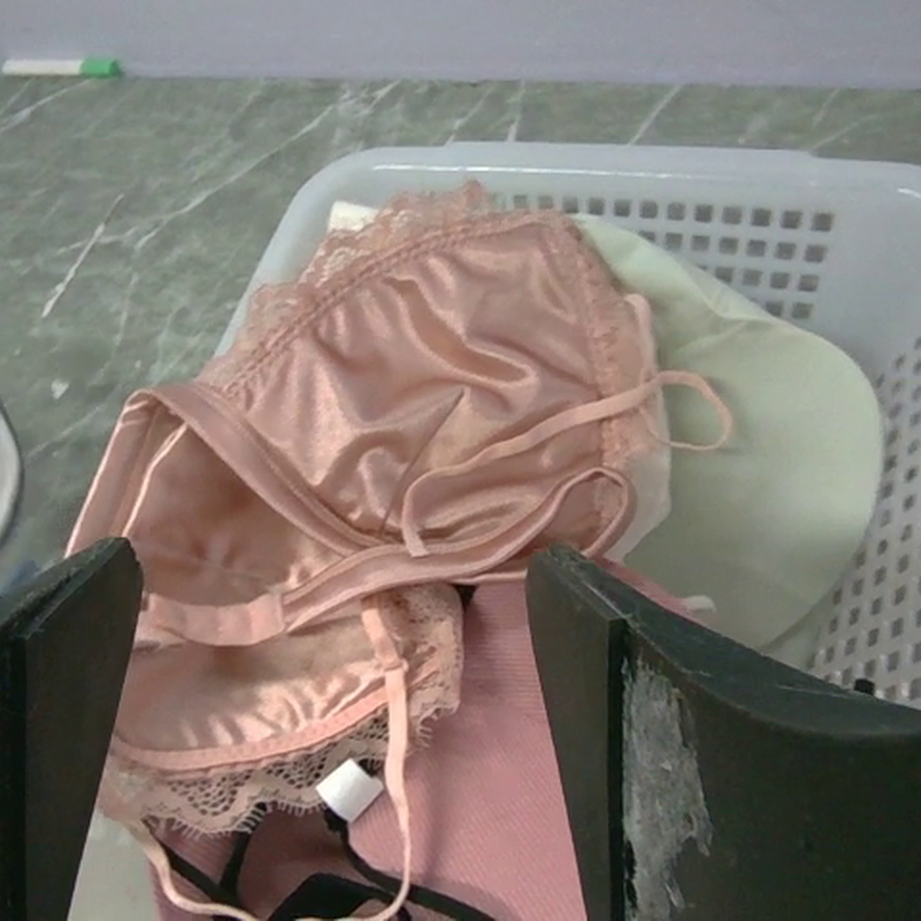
lateral correction for the white slotted basket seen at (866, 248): right
the pale pink garment seen at (494, 849) left/right of gripper: right
L/R of the pink bra seen at (407, 436) w.r.t. gripper: right
